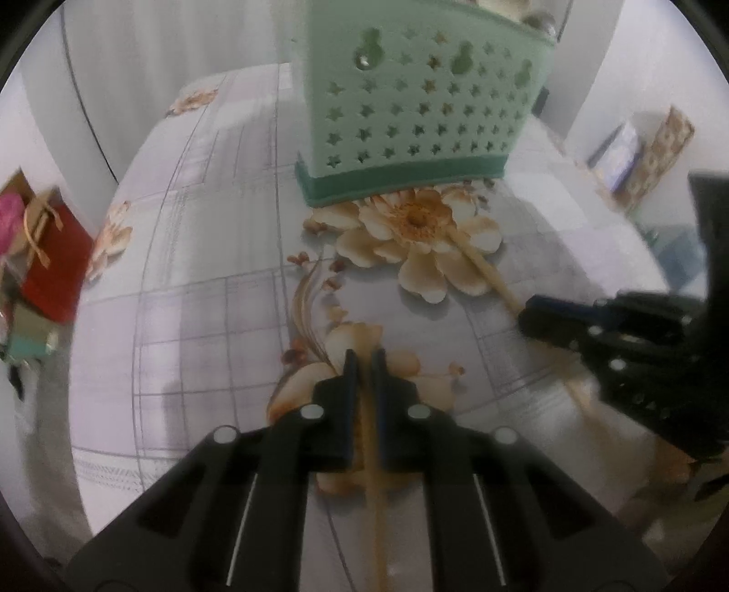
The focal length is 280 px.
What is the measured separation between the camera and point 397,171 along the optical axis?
18.4cm

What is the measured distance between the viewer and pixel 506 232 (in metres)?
0.191

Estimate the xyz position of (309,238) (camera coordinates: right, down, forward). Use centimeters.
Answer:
(-3.5, -3.1, 17.0)

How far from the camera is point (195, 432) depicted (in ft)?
0.347

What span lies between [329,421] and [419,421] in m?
0.027

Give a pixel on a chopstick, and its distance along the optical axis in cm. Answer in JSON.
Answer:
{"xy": [377, 509], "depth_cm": 9.9}

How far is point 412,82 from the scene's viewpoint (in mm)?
125

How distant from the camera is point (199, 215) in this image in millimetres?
173

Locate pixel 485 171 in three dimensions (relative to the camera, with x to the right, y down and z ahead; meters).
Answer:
(0.105, -0.104, 0.216)

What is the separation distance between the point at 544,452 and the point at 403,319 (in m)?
0.117

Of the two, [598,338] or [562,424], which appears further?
[562,424]

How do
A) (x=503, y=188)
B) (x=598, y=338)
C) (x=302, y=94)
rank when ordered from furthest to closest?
(x=503, y=188), (x=302, y=94), (x=598, y=338)

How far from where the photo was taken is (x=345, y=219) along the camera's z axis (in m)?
0.180

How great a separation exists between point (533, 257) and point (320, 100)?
17.7 cm

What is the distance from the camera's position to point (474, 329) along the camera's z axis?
0.491 ft

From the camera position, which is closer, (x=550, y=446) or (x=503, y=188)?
(x=550, y=446)

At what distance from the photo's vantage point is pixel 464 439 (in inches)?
2.60

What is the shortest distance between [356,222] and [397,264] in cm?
4.1
